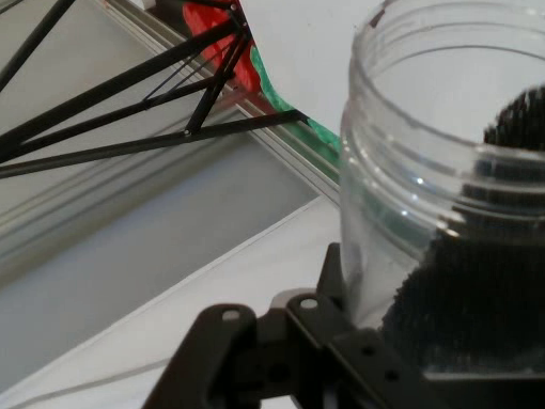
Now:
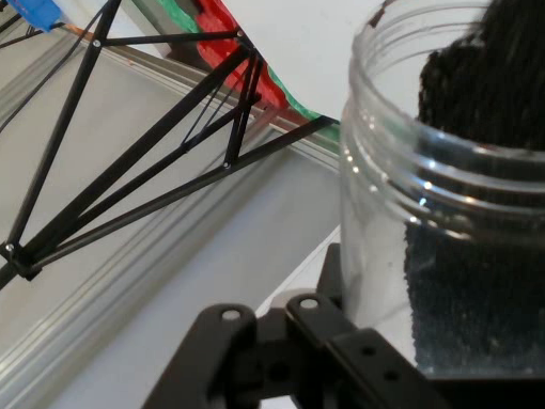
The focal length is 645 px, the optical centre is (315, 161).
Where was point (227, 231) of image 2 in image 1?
[165, 198]
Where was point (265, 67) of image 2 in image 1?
[249, 48]
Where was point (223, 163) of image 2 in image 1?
[184, 130]
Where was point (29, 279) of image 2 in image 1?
out of view
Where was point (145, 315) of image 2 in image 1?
[60, 261]
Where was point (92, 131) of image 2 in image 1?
[49, 63]
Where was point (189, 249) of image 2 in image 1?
[122, 206]
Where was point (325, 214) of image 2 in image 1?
[269, 206]
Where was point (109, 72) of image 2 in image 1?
[82, 8]
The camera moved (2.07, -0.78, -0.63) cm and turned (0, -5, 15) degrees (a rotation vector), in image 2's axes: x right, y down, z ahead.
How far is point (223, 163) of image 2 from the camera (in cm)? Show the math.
Same point in image 1: (184, 130)
Lens distortion: small
With the camera's turn undone = (184, 130) rotated by (0, 5, -15) degrees = (238, 158)
Parallax in x = 238 - 223 = 15 px
Pixels from centre = 238 - 315 = -77 px
Depth = (focal length * move right - pixels from centre * move ahead) / parallax = (645 * 2.07 - (-77) * (-0.63)) / 15 = (1335.15 - 48.51) / 15 = 1286.64 / 15 = 85.8 cm
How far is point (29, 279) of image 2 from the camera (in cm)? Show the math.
Same point in image 1: out of view, so can't triangulate
Depth by eye: about 87.1 cm
